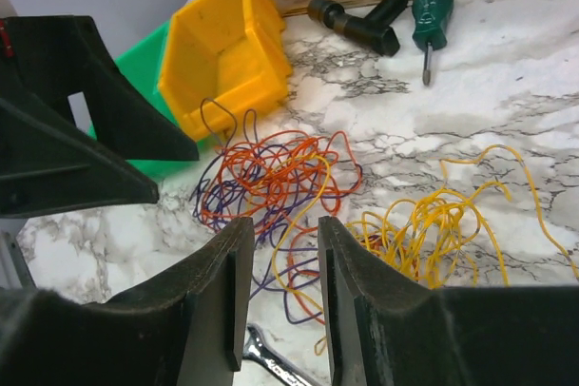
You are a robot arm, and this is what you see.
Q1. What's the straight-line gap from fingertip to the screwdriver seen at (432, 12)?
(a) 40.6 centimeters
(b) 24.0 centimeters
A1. (b) 24.0 centimeters

